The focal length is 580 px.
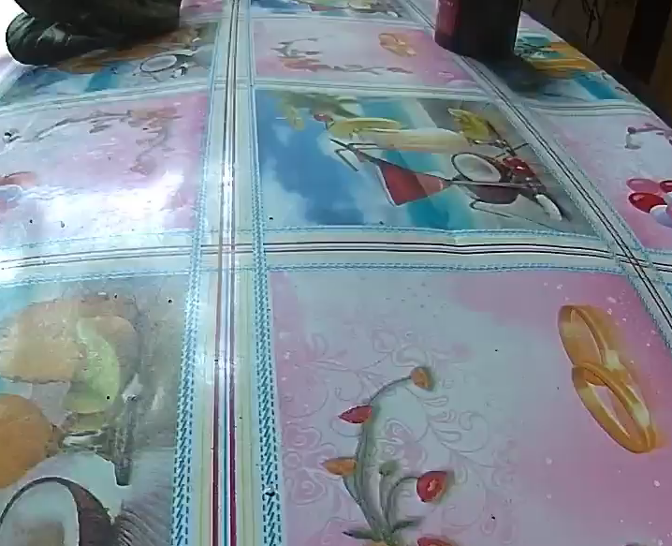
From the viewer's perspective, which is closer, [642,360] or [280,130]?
[642,360]

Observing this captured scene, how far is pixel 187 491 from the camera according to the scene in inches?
4.65

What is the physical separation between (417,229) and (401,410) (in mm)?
78

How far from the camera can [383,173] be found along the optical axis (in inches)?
8.98

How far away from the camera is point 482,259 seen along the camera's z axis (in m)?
0.190

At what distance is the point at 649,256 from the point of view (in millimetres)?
208

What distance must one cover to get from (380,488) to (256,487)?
28mm

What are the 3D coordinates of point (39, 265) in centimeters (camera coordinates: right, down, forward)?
(-9.7, -0.7, 17.4)

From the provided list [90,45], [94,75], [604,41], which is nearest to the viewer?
[94,75]

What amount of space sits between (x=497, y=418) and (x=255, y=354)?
0.066 metres

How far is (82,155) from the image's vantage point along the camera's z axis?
229 mm

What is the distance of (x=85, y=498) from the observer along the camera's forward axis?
4.48 inches

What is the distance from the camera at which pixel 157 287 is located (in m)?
0.168

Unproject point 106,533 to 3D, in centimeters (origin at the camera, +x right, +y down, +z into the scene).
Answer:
(-5.0, 5.5, 10.8)

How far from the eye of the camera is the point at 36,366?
0.465 feet

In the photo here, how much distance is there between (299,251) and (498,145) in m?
0.128

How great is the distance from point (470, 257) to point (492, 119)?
5.00 inches

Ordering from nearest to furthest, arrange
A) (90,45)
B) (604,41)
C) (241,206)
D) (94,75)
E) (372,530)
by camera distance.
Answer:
(372,530), (241,206), (94,75), (90,45), (604,41)

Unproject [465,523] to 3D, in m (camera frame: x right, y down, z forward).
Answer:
(0.030, 0.054, 0.117)

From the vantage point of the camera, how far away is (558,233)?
0.209 m

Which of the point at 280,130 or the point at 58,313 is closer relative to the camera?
the point at 58,313

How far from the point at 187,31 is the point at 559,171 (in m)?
0.269

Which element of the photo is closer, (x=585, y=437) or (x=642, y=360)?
(x=585, y=437)
